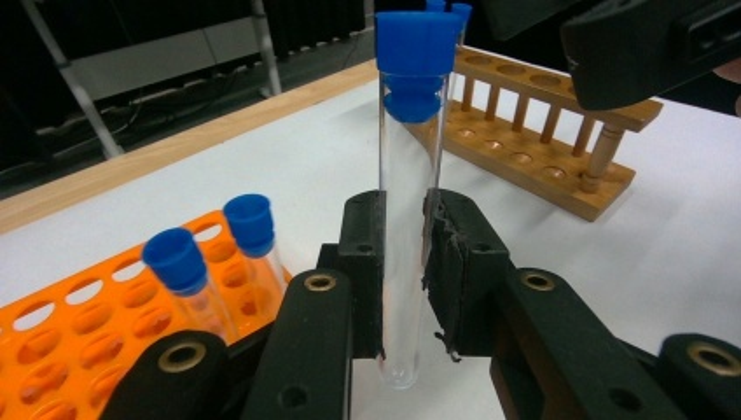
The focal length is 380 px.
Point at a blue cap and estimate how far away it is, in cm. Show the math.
Location: (249, 214)
Edges: (243, 197), (262, 255)
Size in the image = sqrt((262 - 243)^2 + (255 - 197)^2) = 61 px
Actual size ≈ 2.2 cm
Distance = focal length * actual size / size in the image = 380 * 2.2 / 61 = 13.7 cm
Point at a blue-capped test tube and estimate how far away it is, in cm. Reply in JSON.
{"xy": [418, 34], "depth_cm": 6.1}
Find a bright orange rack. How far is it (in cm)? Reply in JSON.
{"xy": [77, 329], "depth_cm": 18.3}
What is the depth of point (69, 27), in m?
1.439
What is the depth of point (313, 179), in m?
0.344
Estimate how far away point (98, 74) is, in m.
1.382
